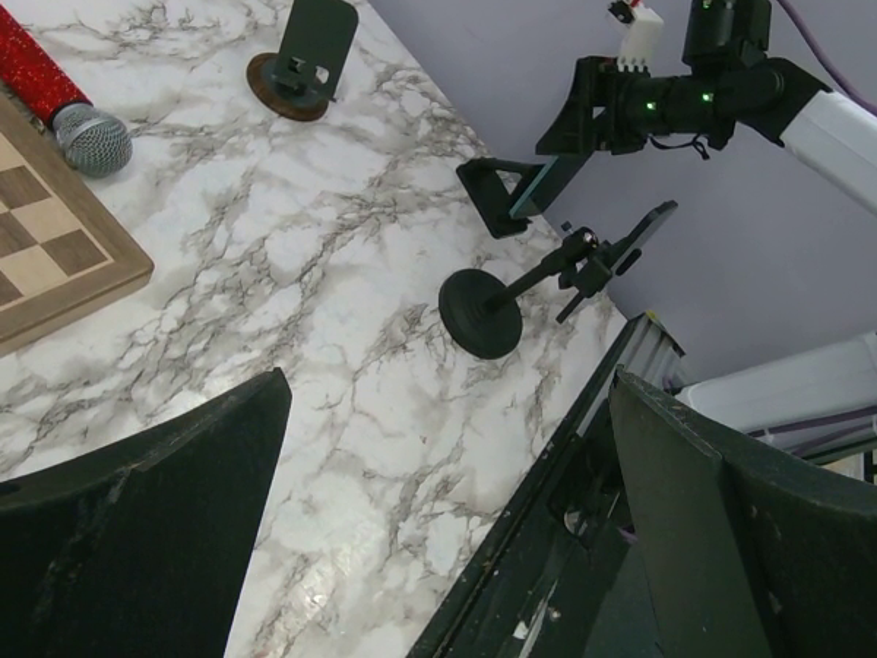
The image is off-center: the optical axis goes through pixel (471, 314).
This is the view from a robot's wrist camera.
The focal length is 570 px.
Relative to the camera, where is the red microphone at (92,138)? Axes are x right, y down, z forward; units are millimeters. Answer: (-295, -137, 441)
